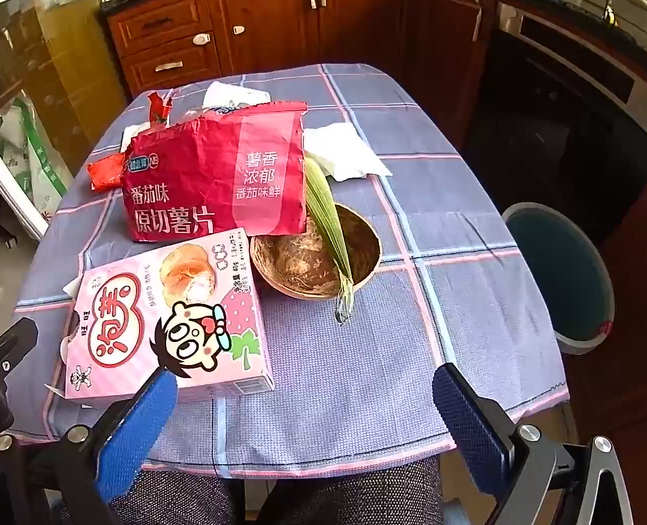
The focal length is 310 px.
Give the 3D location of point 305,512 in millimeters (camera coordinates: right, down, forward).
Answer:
(-10, 183, 173)

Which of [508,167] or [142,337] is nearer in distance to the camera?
[142,337]

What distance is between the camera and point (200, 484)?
0.196m

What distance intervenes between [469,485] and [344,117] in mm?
769

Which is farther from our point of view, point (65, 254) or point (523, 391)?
point (65, 254)

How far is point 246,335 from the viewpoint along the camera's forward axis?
0.183 metres

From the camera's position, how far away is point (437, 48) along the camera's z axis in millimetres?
896

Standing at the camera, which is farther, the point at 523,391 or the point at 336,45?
the point at 336,45

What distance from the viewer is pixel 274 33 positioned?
97.5 cm

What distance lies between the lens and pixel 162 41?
2.919ft

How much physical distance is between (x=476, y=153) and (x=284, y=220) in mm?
899

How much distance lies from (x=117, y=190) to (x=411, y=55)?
1.288 meters

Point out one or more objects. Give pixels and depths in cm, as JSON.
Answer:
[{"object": "dark teal bin", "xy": [560, 275], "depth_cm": 42.1}, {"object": "blue-grey checked tablecloth", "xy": [359, 360], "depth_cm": 21.9}, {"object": "green corn husk", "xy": [327, 215], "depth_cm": 23.7}, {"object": "brown coconut-shell bowl", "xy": [359, 255], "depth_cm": 25.9}, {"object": "crumpled red crisp bag", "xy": [209, 180], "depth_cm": 23.0}]

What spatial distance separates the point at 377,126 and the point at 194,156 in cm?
28.8

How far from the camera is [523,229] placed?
0.425 metres

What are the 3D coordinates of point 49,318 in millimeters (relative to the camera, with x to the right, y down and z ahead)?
(-296, 55, 234)

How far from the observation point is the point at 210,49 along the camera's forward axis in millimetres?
976

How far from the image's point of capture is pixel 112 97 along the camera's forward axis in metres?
0.948
